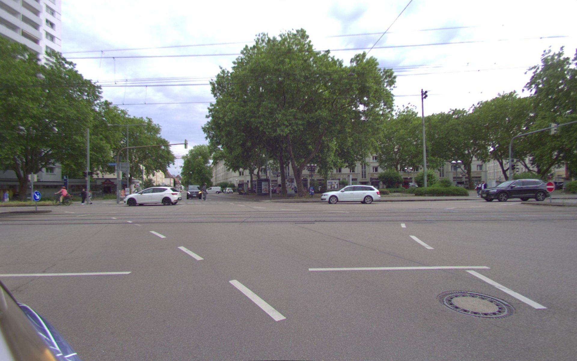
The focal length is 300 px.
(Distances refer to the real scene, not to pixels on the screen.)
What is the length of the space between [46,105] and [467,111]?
238ft

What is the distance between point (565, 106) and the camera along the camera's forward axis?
4622 centimetres

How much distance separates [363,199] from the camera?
2301 centimetres

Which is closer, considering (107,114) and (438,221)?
(438,221)

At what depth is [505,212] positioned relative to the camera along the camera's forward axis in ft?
44.0

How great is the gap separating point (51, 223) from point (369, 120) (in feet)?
87.5

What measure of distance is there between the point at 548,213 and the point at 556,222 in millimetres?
3624

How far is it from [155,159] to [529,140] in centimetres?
7687

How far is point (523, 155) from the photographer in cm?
5349

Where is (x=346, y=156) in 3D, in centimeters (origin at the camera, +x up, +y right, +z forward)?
(477, 1330, 6407)

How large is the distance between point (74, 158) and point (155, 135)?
29.6m

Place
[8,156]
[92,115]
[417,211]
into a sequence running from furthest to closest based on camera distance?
[92,115]
[8,156]
[417,211]

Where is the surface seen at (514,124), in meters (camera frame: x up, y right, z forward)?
(9.81, 41.96, 54.58)

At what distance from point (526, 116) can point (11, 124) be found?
253ft

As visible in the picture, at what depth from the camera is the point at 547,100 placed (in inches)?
1837

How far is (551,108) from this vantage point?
46.7 meters

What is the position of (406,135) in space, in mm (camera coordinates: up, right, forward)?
(8259, 23631, 57964)

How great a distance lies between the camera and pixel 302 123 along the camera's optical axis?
29.9 metres

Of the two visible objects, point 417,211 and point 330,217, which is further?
point 417,211

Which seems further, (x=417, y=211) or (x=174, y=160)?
(x=174, y=160)

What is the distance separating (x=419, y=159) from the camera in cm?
5612

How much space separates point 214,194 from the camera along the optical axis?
7688 centimetres

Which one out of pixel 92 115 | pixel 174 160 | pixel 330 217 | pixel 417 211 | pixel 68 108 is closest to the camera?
pixel 330 217
